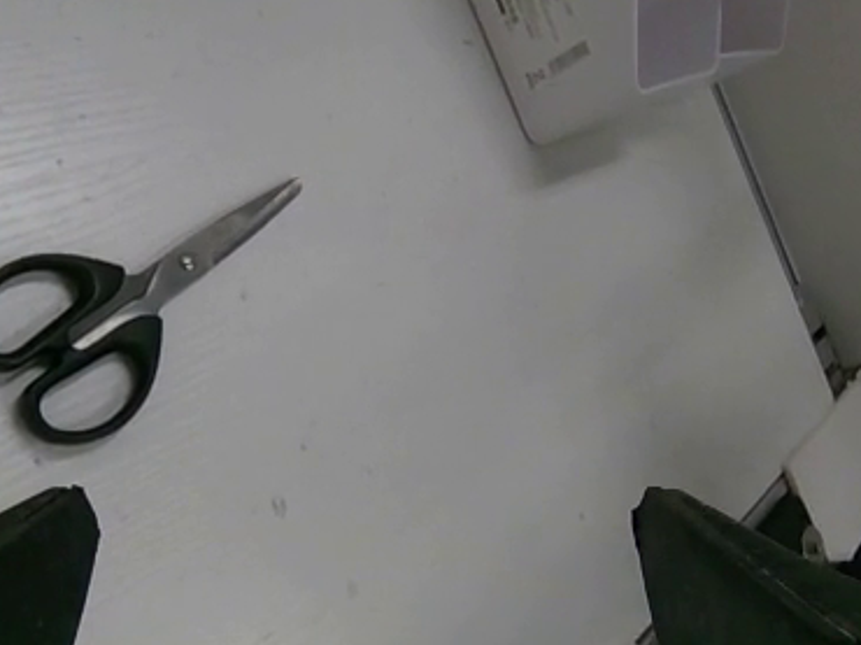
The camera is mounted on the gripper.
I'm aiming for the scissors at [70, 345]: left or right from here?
Left

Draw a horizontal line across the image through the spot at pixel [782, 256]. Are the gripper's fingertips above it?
No

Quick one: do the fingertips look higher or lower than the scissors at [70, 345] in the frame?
Lower

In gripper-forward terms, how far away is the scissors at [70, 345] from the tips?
~12.5 centimetres

